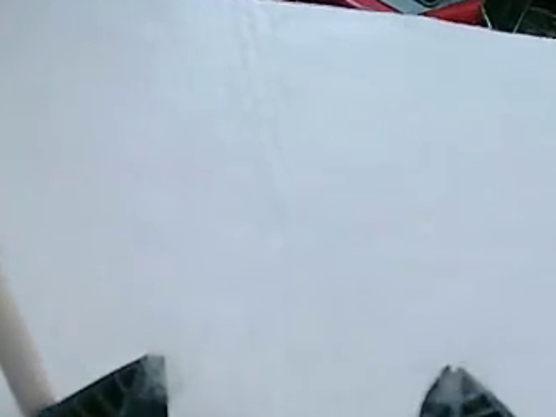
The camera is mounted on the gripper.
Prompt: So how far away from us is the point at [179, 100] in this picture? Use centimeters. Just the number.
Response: 23.3

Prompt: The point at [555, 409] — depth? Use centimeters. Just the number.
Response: 18.3

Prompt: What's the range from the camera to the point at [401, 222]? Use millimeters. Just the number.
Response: 217

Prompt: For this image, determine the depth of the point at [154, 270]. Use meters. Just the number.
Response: 0.184

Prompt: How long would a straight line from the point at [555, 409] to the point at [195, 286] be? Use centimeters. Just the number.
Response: 8.7

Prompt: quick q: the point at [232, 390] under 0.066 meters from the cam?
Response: No.

